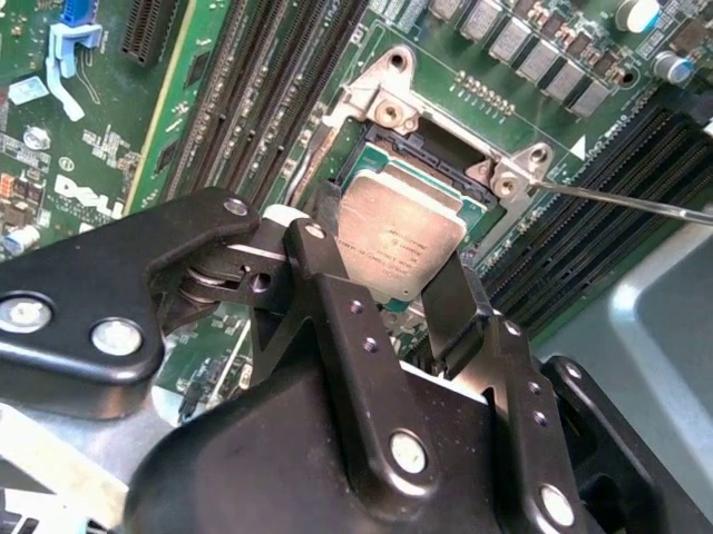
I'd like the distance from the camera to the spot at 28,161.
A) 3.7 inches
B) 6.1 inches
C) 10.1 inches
B
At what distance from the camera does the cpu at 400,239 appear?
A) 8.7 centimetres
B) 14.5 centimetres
B
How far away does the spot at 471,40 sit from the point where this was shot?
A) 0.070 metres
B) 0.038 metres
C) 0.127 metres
C
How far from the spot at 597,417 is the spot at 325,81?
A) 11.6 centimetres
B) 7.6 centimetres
A
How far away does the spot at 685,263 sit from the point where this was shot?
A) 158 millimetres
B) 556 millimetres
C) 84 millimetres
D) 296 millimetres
A
